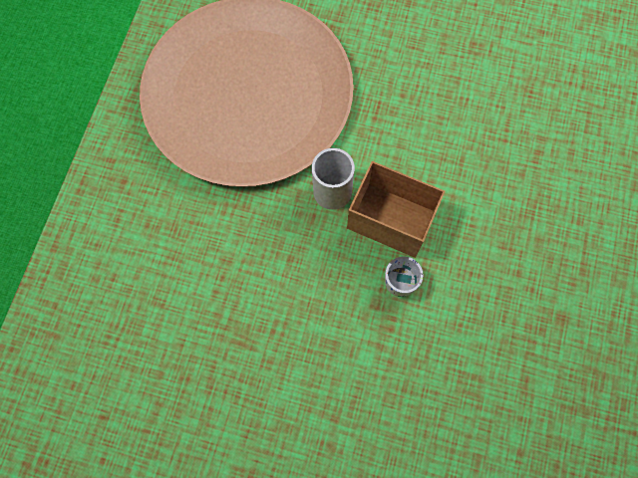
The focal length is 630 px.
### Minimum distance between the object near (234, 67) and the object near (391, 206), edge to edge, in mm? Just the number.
60

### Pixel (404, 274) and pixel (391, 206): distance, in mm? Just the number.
86

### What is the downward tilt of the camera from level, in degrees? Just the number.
73

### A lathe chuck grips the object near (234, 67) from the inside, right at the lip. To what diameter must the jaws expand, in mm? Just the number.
262

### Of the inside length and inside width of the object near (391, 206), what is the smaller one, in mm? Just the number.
61

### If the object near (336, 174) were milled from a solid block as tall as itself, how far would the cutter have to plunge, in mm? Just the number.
70

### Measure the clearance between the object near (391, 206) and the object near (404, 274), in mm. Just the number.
13

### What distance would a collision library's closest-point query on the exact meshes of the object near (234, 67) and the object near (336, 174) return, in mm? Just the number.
14

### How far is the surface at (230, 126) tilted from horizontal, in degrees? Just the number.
0

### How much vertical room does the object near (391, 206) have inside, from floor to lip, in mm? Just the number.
65

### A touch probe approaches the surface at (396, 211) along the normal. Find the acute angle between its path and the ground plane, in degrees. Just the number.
90

